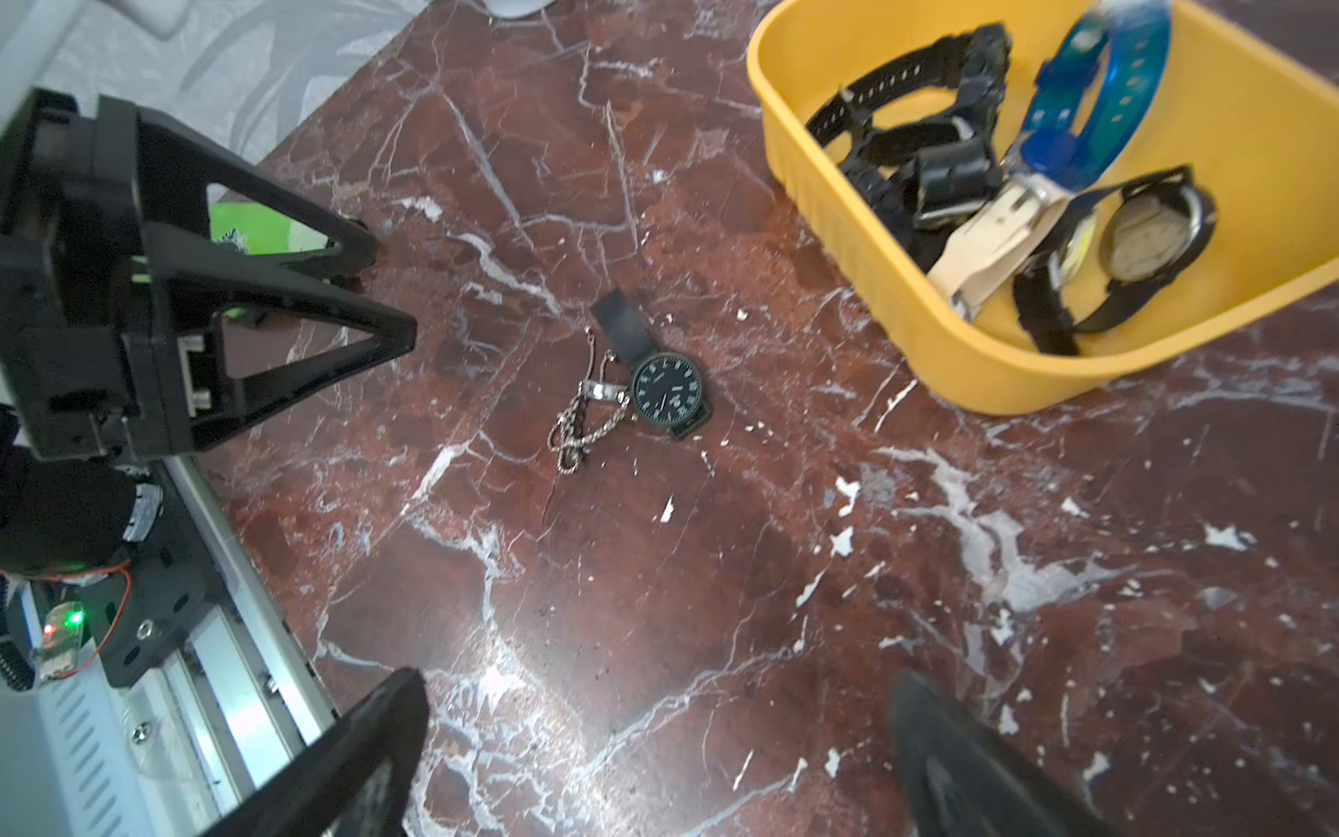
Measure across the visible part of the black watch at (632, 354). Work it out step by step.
Actual span ≈ 8.1 cm
Endpoints: (593, 315), (702, 423)
Apparent span = sqrt((702 - 593)^2 + (423 - 315)^2) = 153 px
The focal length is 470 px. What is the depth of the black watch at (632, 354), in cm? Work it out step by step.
Depth = focal length * actual span / apparent span = 470 * 8.1 / 153 = 24.9 cm
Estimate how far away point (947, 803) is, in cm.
8.1
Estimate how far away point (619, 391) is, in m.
0.25
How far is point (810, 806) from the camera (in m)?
0.18
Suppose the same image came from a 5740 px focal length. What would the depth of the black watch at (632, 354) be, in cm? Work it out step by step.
Depth = focal length * actual span / apparent span = 5740 * 8.1 / 153 = 303.9 cm
